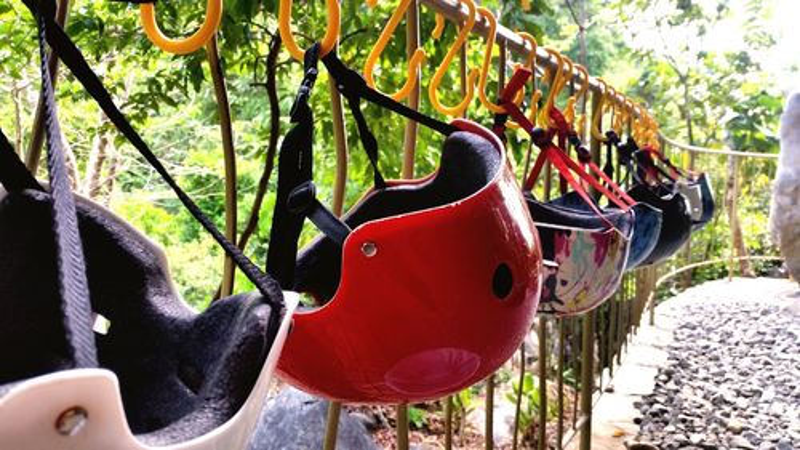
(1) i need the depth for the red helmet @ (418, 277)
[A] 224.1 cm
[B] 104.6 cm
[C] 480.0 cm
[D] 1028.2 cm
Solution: B
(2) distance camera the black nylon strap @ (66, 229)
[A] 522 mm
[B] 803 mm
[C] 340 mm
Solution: B
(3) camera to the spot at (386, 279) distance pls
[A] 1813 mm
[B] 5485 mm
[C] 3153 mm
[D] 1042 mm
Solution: D
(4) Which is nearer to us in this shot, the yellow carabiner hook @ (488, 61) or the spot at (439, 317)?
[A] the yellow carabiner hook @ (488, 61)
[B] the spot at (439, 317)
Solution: B
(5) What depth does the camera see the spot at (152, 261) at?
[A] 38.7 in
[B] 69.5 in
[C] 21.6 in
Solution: A
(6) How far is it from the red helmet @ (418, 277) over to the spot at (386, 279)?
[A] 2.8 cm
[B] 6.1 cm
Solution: A
